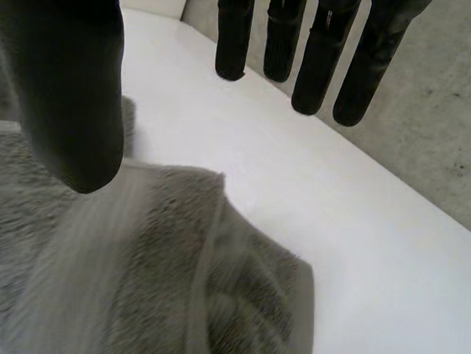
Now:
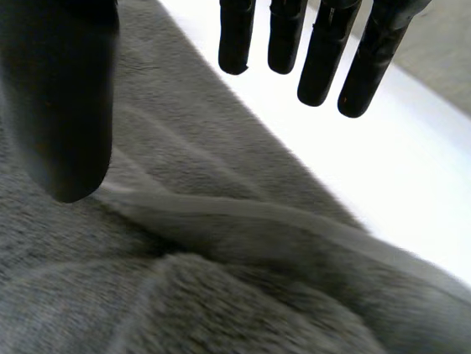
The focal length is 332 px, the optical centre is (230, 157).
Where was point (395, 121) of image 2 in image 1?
[264, 132]
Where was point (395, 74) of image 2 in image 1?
[269, 91]
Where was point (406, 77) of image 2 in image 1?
[278, 93]
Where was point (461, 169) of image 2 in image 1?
[315, 168]
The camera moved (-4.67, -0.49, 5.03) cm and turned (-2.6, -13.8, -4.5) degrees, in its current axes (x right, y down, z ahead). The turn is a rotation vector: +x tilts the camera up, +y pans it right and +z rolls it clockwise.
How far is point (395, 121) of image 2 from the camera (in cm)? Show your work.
In image 1: (264, 132)
Lens distortion: small
Without the rotation = (264, 132) rotated by (2.6, 13.8, 4.5) degrees = (351, 121)
Parallax in x = 351 - 395 = -44 px
Pixels from centre = 351 - 230 = 121 px
Depth = (focal length * move right - pixels from centre * move ahead) / parallax = (332 * (-4.67) - 121 * 5.03) / (-44) = (-1550.44 - 608.63) / (-44) = -2159.07 / (-44) = 49.1 cm
